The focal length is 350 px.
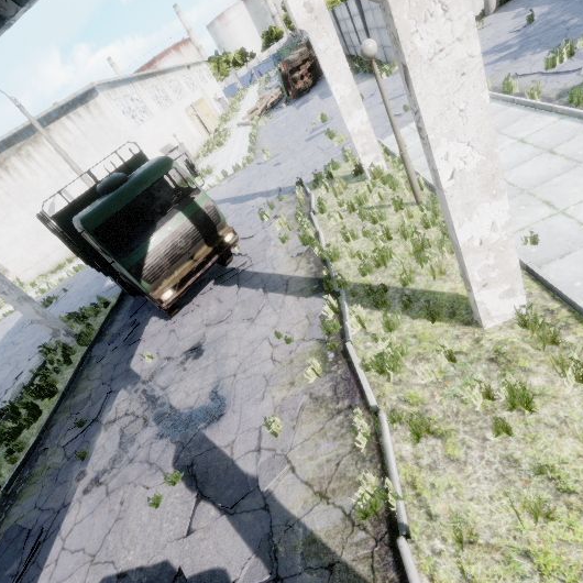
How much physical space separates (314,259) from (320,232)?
0.98 m

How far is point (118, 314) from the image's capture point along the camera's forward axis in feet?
44.8

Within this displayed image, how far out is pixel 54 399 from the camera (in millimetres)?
10781

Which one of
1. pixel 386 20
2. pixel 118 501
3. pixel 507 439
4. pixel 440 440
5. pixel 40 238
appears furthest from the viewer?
pixel 40 238

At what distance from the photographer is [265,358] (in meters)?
7.05

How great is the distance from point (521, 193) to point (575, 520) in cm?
574

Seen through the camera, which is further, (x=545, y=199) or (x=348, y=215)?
(x=348, y=215)

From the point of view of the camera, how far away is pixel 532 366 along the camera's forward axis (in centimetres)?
431

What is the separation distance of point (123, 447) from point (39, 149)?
26.3 meters

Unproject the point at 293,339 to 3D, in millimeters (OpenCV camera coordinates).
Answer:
(31, 956, 6904)

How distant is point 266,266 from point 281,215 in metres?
2.21

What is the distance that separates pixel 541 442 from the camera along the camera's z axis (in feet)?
12.1

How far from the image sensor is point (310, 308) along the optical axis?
7500mm

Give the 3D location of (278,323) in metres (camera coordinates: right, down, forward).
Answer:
(-0.28, 0.73, 7.68)

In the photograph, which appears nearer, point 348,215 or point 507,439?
point 507,439

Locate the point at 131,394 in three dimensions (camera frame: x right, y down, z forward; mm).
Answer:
(-4019, 2594, 8656)

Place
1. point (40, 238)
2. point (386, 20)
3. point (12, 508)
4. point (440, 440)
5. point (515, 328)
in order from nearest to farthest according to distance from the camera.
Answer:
1. point (386, 20)
2. point (440, 440)
3. point (515, 328)
4. point (12, 508)
5. point (40, 238)

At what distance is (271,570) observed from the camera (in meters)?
3.95

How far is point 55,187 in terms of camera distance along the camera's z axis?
2646 centimetres

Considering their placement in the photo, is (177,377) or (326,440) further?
(177,377)

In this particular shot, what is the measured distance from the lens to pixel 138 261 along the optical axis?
8.61m

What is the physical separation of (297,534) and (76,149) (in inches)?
1139

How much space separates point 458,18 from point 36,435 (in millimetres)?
12109
